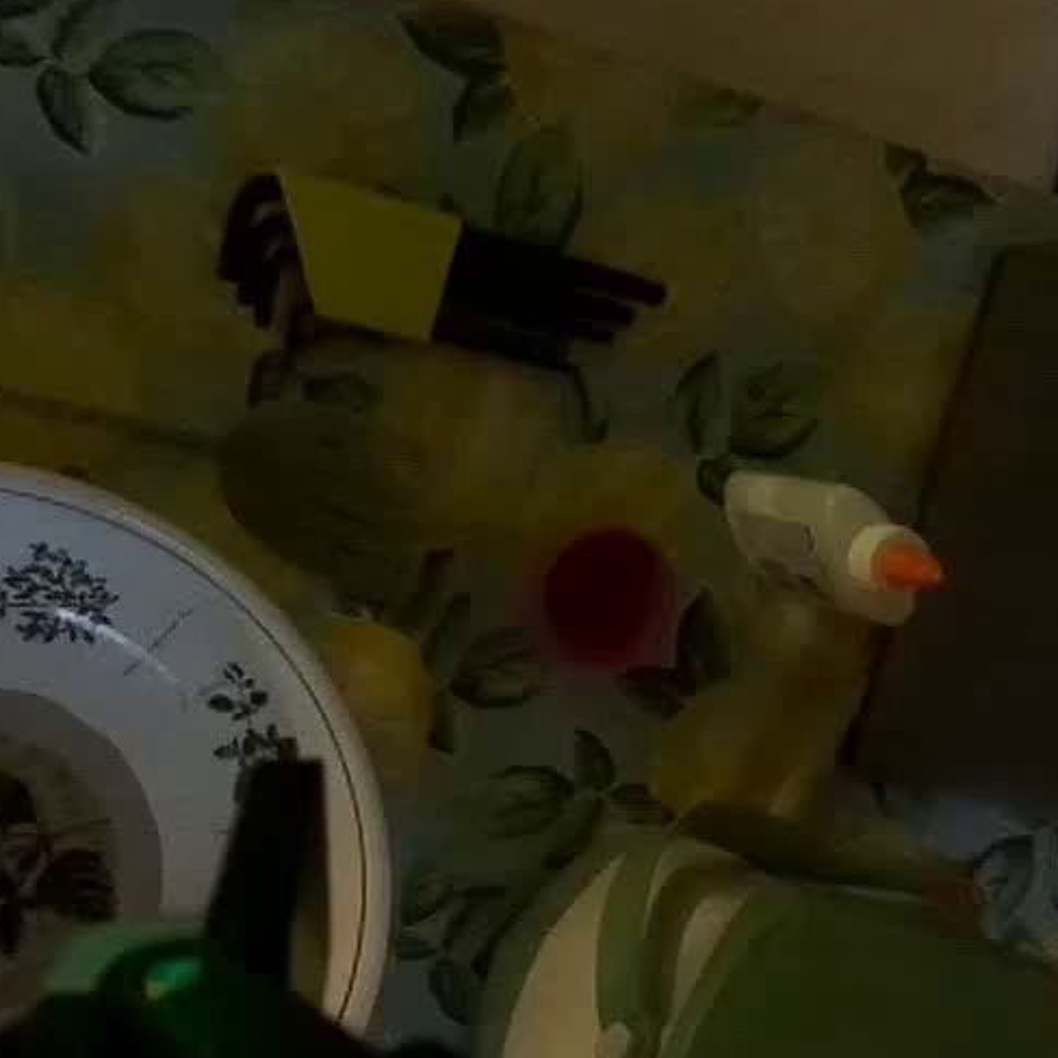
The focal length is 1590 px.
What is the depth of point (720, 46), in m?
1.490
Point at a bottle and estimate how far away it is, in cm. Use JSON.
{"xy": [814, 536], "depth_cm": 63.8}
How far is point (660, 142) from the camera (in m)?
0.667
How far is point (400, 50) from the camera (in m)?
0.630
